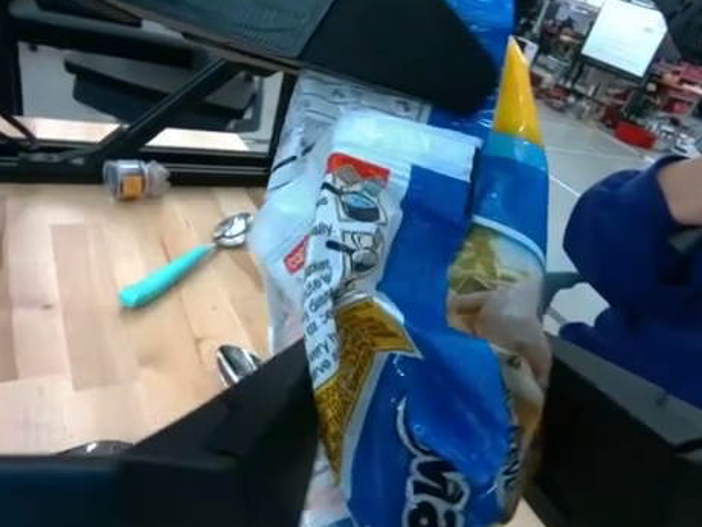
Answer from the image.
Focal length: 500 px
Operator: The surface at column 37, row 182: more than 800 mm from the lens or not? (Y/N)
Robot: N
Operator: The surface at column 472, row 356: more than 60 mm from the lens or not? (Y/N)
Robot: Y
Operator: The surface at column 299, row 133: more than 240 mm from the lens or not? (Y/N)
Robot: N
